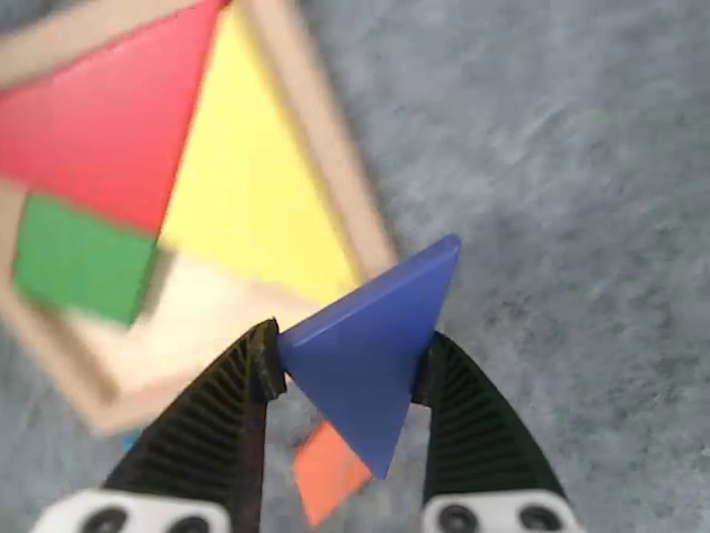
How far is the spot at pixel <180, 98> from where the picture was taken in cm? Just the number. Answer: 12.8
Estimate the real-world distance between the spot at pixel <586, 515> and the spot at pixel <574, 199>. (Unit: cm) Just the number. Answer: 13.9
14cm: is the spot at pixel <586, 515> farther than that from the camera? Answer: Yep
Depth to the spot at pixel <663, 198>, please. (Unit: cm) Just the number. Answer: 15.1
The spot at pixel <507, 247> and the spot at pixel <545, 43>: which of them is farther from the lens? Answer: spot at pixel <507, 247>
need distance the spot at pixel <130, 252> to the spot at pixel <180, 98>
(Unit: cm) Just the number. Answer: 4.7
